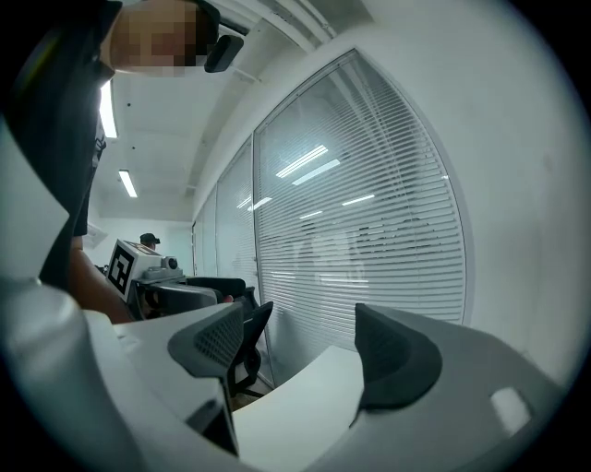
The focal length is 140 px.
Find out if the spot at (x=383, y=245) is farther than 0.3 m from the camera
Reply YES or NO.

YES

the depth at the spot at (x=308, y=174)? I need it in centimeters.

72.4 cm

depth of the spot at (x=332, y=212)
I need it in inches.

24.5 in

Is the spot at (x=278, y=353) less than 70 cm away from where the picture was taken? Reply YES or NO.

NO

